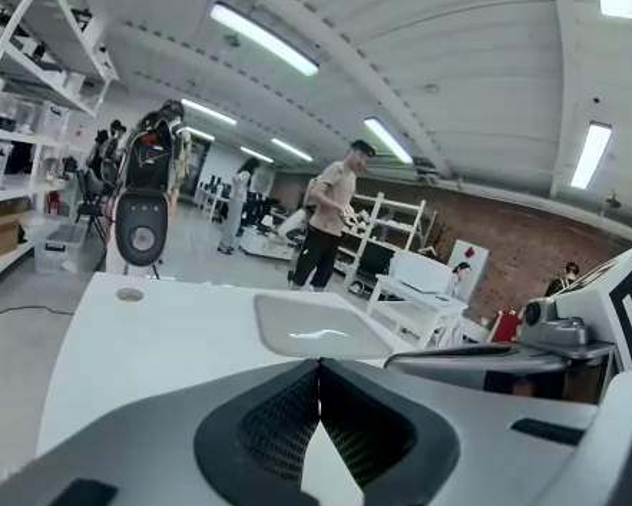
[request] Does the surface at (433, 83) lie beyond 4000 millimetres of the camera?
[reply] Nope
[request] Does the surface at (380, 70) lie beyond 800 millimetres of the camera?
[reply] Yep
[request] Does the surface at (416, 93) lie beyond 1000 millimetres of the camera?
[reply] Yep
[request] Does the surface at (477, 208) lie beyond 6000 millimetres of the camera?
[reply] Nope
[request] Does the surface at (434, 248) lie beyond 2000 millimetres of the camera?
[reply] Yep
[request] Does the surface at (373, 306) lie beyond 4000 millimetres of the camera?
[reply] Nope
